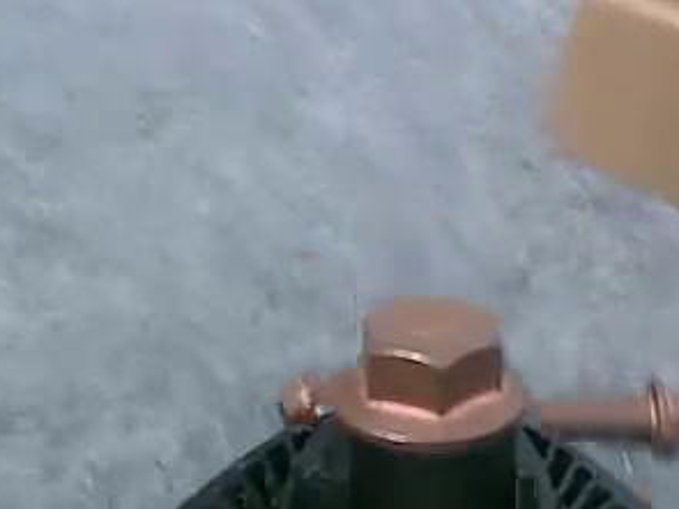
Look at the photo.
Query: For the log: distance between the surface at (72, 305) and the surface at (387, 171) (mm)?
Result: 106 millimetres
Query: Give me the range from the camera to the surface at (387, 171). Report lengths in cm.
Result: 34.1 centimetres
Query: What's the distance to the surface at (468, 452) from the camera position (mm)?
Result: 108 millimetres
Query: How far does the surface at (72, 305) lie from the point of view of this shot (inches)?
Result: 11.9 inches
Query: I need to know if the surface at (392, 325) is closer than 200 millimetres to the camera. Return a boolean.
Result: true
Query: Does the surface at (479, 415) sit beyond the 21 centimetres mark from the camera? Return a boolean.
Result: false
